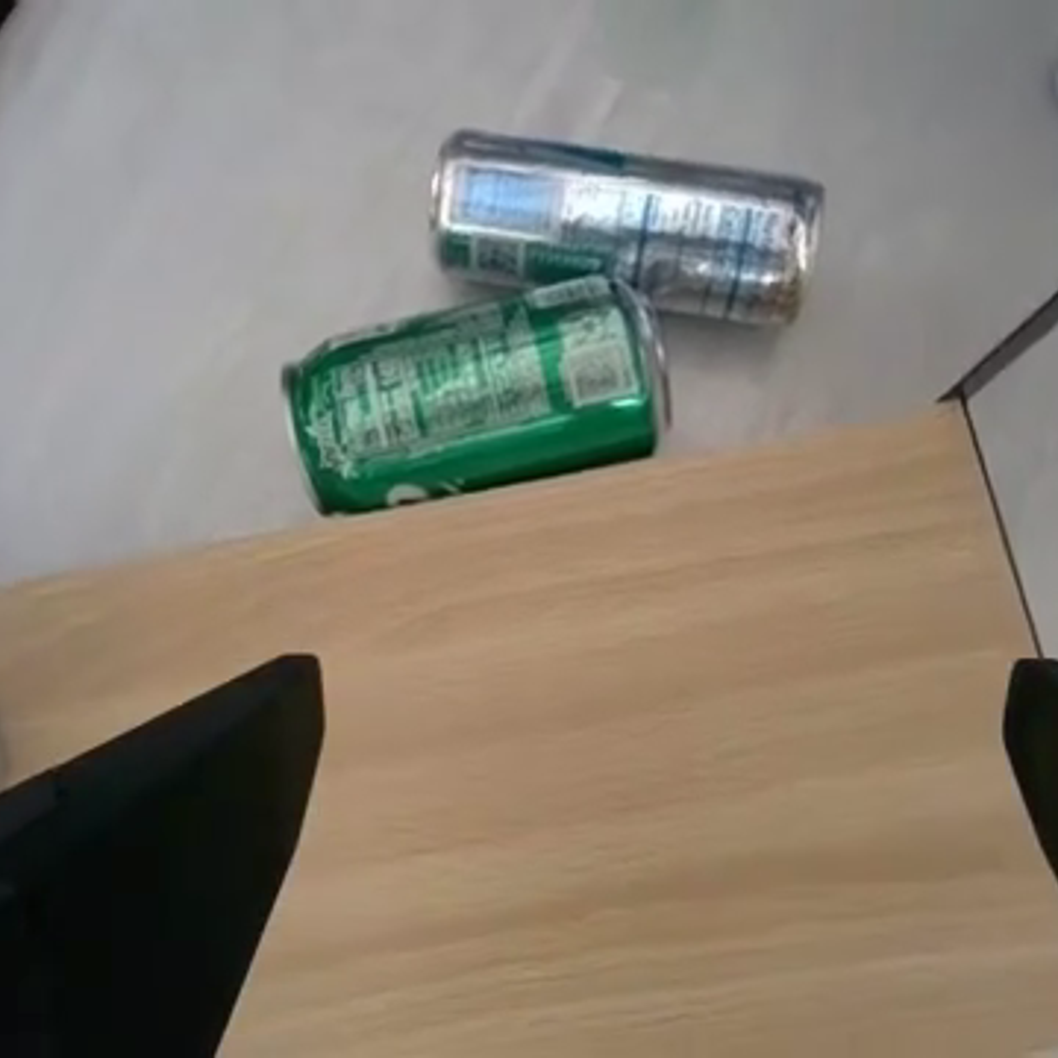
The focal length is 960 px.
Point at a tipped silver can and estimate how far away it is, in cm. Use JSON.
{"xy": [621, 224], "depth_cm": 33.1}
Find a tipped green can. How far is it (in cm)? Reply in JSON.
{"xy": [471, 395], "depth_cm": 30.2}
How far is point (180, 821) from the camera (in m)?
0.077
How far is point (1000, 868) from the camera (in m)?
0.277
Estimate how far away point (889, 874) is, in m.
0.279
